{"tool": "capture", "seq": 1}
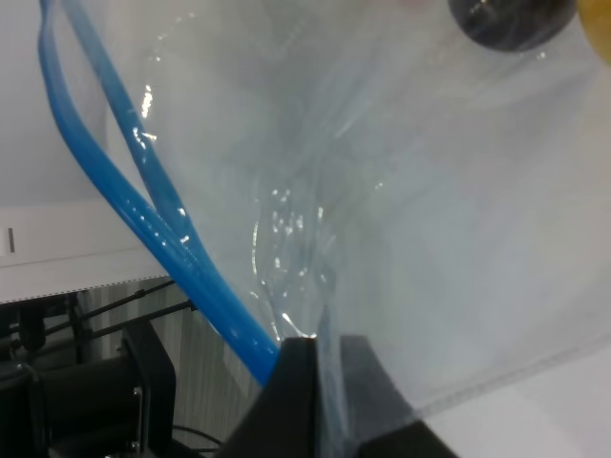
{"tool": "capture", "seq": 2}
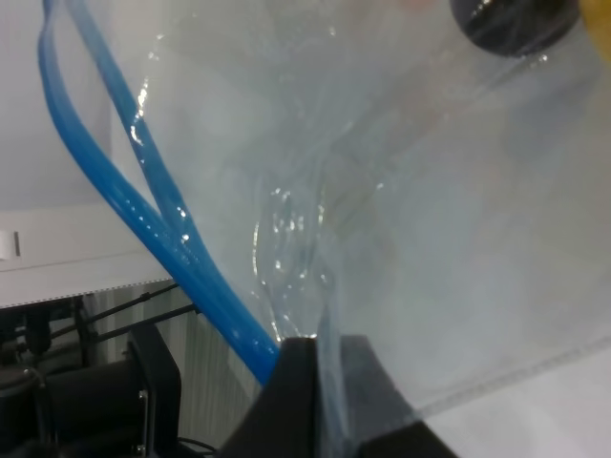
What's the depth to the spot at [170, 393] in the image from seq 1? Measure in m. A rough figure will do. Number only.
0.60
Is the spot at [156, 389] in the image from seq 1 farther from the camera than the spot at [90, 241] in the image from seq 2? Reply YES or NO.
NO
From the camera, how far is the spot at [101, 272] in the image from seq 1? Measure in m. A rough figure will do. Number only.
1.02
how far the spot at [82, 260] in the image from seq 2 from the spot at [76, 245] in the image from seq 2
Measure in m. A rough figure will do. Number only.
0.04
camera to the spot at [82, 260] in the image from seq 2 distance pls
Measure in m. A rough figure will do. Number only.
0.99
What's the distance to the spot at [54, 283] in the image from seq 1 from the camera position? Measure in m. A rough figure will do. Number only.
0.99
